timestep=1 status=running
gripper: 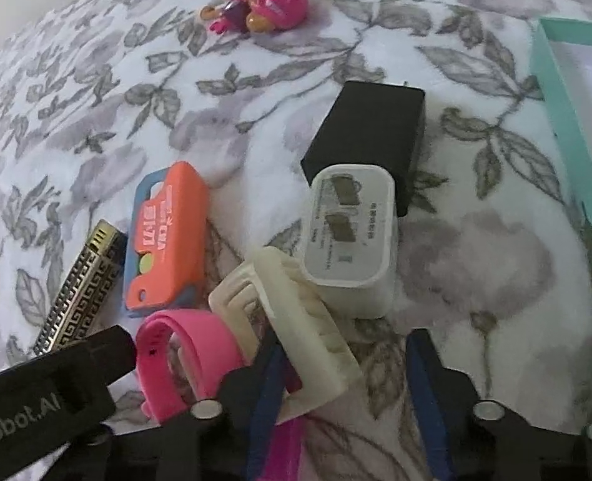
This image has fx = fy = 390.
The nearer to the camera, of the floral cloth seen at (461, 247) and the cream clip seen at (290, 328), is the cream clip.
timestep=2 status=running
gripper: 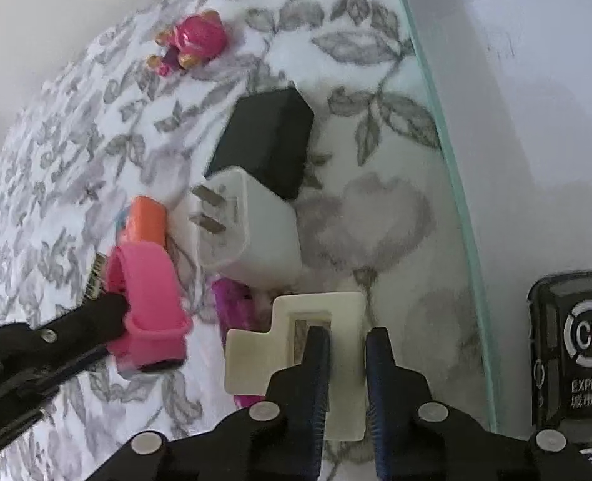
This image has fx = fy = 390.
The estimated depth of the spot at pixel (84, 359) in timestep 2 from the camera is 134 mm.
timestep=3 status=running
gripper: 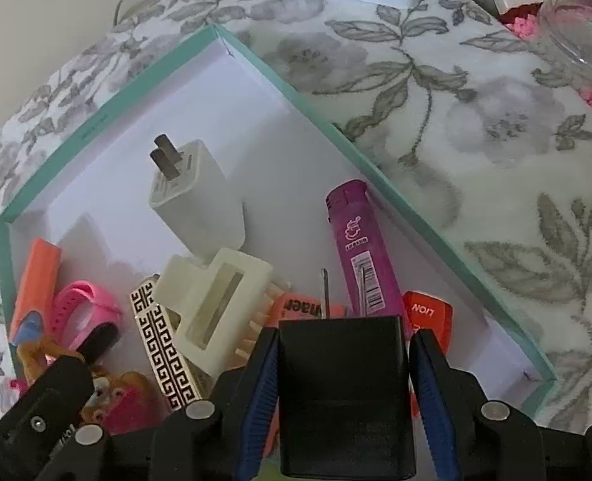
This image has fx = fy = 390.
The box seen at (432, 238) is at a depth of 147 mm.
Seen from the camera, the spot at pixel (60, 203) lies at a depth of 262 mm.
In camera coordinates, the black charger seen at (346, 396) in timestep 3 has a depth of 99 mm.
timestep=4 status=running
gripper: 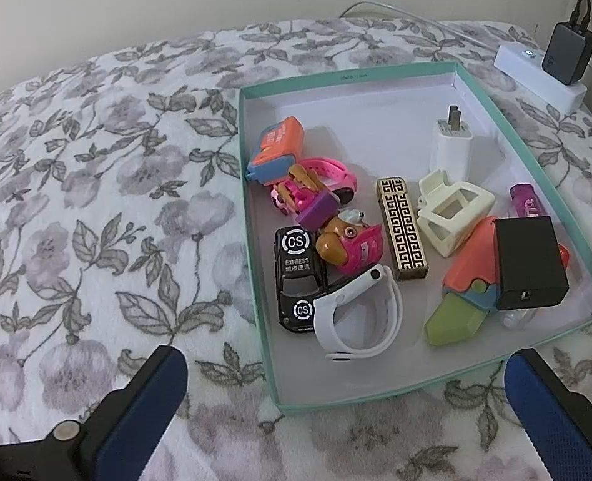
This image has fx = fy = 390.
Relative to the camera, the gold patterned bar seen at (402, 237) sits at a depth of 255 mm.
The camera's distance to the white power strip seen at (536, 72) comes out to 350 mm.
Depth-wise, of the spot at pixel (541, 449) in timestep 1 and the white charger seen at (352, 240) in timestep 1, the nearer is the spot at pixel (541, 449) in timestep 1.
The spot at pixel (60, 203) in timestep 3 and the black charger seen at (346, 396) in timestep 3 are 269 mm apart.
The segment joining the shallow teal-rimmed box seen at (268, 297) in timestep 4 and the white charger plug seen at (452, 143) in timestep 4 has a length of 171 mm.
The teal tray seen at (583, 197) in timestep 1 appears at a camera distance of 123 mm.
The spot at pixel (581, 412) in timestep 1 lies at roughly 104 mm from the camera.
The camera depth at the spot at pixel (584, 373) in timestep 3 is 126 mm.
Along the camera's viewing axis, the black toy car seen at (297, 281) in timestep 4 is 236 mm out.
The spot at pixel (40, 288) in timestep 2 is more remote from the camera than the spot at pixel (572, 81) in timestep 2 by 190 mm.
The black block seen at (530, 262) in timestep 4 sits 193 mm from the camera.
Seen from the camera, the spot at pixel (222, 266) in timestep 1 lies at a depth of 173 mm.
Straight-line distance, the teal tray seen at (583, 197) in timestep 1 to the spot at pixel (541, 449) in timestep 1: 112 mm.
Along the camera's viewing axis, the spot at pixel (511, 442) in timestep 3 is 59 mm out.
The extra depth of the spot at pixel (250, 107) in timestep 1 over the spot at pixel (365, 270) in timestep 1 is 101 mm.
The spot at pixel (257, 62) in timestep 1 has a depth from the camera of 229 mm.
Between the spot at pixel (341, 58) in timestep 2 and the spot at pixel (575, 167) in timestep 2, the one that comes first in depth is the spot at pixel (575, 167) in timestep 2.
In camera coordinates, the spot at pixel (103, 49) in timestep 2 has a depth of 456 mm.
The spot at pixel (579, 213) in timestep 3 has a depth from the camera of 152 mm.
